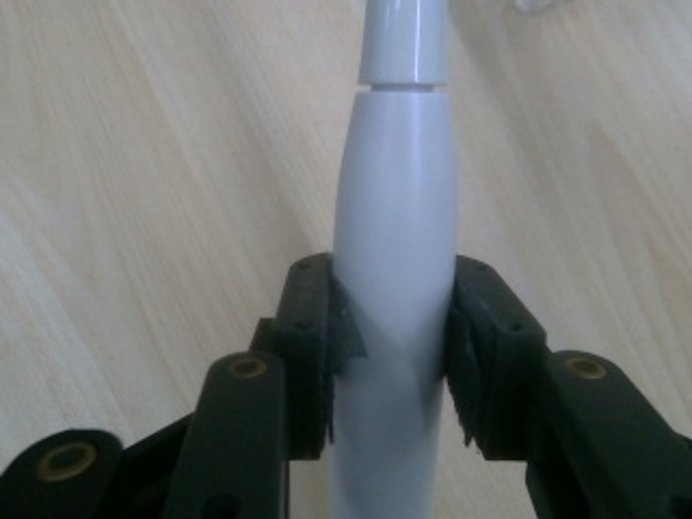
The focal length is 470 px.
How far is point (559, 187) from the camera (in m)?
0.179
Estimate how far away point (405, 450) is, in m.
0.094
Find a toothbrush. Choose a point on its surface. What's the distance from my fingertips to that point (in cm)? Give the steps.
Where the fingertips would meet: pixel (379, 295), depth: about 11.2 cm
Toothbrush: pixel (396, 189), depth: about 8.3 cm
Forward = object depth - fingertip depth = 8.3 - 11.2 = -2.9 cm
Right of the fingertips: about 0.1 cm
Down from the fingertips: about -2.1 cm
Total distance = sqrt(forward^2 + right^2 + down^2) = sqrt((-2.9)^2 + 0.1^2 + (-2.1)^2) = 3.6 cm
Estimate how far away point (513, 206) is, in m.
0.177
